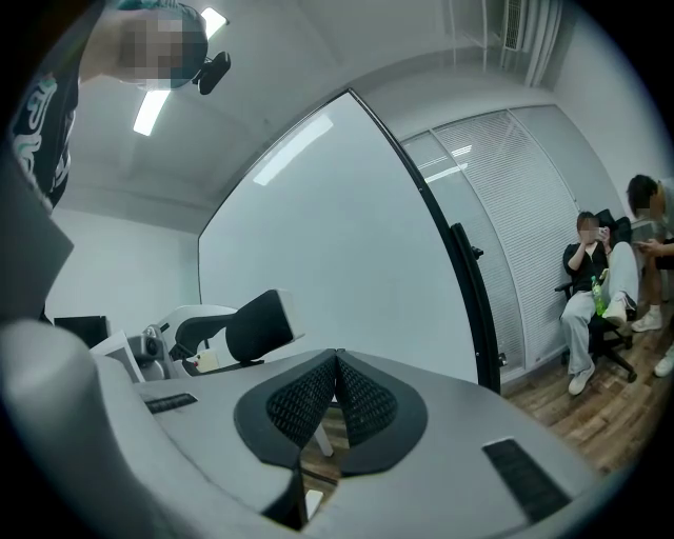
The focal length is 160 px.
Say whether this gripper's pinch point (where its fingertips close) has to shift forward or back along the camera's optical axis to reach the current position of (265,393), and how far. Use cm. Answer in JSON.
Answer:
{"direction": "back", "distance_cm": 5.3}

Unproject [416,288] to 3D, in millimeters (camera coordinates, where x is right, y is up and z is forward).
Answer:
(138, -35, 260)

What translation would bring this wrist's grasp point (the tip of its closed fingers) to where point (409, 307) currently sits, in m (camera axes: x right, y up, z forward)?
(0.134, -0.016, 0.157)

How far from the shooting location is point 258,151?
6.086 feet

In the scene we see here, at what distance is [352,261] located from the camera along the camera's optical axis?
320 millimetres

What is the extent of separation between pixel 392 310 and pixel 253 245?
467mm

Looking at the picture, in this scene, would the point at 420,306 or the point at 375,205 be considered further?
the point at 375,205

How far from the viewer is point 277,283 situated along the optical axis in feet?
1.384

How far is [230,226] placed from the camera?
1.978 ft

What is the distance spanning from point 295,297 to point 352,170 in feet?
1.102

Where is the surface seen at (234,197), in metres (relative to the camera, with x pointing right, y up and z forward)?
(-0.471, 0.328, 0.617)

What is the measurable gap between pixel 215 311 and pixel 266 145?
259.6cm

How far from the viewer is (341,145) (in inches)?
13.80

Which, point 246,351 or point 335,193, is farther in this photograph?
point 335,193

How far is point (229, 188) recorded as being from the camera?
2.233 metres

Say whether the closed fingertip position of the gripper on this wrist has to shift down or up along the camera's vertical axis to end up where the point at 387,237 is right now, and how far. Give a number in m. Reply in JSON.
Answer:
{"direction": "up", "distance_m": 0.113}

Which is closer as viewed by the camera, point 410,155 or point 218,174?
point 410,155

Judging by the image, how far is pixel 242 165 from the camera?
6.466ft

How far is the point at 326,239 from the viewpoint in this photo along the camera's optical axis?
35.3cm

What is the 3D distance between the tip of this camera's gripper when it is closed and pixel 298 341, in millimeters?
312

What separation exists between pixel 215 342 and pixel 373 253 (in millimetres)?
882

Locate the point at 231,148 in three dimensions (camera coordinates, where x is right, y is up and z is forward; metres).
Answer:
(-1.494, 1.692, 1.671)

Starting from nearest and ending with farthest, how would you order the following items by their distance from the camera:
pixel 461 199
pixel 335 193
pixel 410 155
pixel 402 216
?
pixel 402 216, pixel 335 193, pixel 461 199, pixel 410 155

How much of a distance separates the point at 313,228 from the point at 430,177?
1406 mm

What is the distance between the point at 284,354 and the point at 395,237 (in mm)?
405

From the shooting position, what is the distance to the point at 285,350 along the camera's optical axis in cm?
39.5

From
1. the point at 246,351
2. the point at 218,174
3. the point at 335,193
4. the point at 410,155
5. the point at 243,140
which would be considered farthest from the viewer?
the point at 218,174
